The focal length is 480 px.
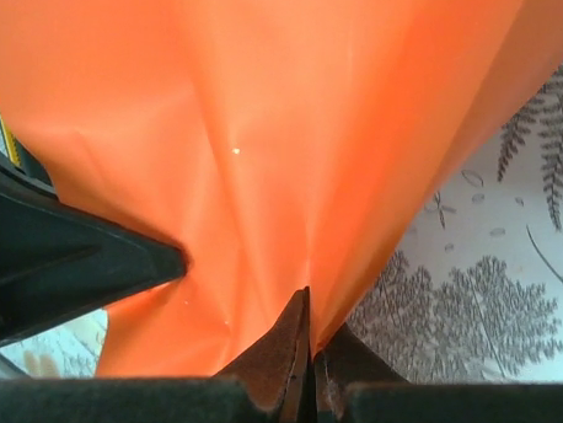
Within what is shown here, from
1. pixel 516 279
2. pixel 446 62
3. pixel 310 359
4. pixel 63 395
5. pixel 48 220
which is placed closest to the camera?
pixel 63 395

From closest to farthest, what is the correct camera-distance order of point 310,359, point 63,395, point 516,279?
point 63,395, point 310,359, point 516,279

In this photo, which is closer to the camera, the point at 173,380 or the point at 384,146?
the point at 173,380

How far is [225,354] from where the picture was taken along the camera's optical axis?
0.681 ft

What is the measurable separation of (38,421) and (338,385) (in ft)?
0.170

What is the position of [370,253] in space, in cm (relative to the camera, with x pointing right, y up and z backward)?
(2.7, -1.3, -14.5)

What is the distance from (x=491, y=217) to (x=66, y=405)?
181 mm

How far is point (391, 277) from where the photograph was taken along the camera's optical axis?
0.718 ft

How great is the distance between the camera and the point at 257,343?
99 millimetres

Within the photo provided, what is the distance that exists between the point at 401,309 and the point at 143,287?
0.115 meters

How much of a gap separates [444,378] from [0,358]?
52.7cm

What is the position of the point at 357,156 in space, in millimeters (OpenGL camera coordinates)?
(24, 17, -152)

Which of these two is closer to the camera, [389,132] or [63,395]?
[63,395]

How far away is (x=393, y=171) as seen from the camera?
143 mm

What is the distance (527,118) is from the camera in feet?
0.568

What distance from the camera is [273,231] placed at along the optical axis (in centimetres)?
16.9

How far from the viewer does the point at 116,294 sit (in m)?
0.208

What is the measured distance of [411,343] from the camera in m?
0.217

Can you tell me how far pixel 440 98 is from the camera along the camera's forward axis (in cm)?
13.5

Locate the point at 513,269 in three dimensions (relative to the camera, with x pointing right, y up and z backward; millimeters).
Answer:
(92, -23, -184)

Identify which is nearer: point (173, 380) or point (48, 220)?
point (173, 380)

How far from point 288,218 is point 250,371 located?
87mm

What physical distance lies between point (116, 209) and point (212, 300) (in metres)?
0.056
